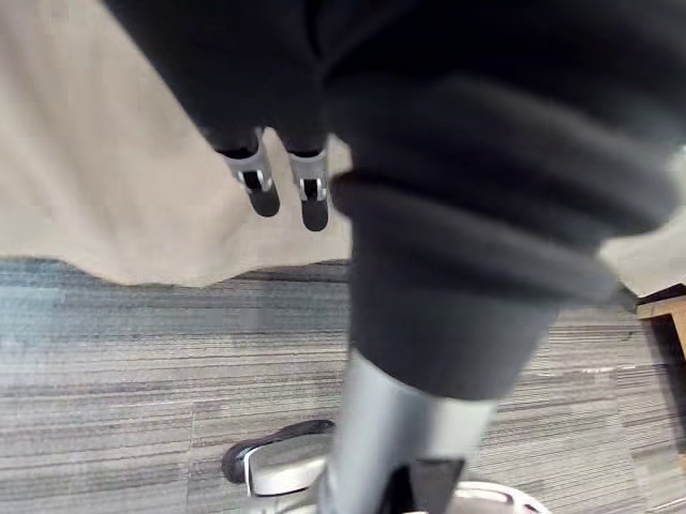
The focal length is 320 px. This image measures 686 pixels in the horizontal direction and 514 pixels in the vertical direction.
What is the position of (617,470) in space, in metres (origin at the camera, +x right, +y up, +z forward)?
(0.637, -0.490, 0.777)

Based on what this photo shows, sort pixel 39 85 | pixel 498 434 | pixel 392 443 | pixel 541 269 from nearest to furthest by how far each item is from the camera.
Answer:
1. pixel 541 269
2. pixel 392 443
3. pixel 39 85
4. pixel 498 434

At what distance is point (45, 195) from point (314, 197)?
0.178 metres

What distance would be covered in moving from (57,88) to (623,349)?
1.149 metres

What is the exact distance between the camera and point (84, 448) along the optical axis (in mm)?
483

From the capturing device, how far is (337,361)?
0.611m

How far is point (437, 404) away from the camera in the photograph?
7.6cm

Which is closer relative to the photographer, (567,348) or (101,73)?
(101,73)

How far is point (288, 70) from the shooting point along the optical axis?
62mm

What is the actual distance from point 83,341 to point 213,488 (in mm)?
311

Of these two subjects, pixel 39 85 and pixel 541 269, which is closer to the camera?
pixel 541 269

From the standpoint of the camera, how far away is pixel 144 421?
0.511 metres

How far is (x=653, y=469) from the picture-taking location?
81.0 cm

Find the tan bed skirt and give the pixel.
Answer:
[106,194]

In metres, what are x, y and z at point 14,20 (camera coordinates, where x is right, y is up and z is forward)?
(-0.136, 0.099, 0.125)

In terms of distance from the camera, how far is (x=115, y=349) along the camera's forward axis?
0.521m

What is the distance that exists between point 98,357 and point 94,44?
1.739 feet

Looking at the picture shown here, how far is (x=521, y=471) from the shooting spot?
701 millimetres
